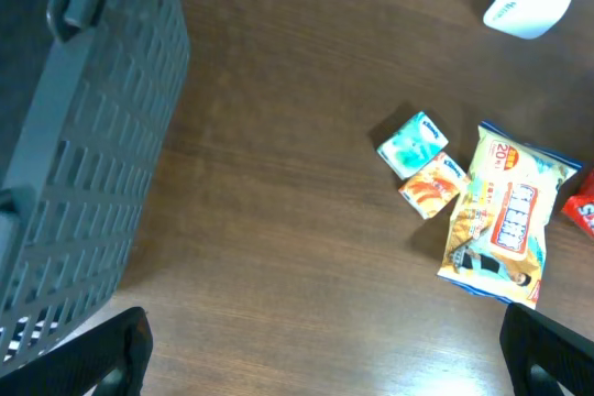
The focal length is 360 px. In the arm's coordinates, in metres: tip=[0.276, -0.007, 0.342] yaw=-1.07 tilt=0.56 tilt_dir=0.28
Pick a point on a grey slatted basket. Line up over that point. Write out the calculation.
Grey slatted basket: pixel (57, 240)
Where the gripper would land: (288, 250)
Offset right in the picture ≈ -0.152 m
Offset up in the picture ≈ 0.016 m
Picture right, in the arm's axes = (cos(yaw), sin(yaw)) = (cos(-1.07), sin(-1.07)) = (0.480, -0.877)
Picture up, in the arm's axes = (-sin(yaw), cos(yaw)) = (0.877, 0.480)
Move = offset right * picture right + offset up * picture up = -0.152 * (0.480, -0.877) + 0.016 * (0.877, 0.480) = (-0.059, 0.141) m
Target = tip + move = (0.276, -0.007) + (-0.059, 0.141) = (0.217, 0.134) m
Distance to move = sqrt((-0.059)^2 + 0.141^2) = 0.153 m
Lined up to begin with (within 0.02 m)? 0.153 >= 0.02, so no
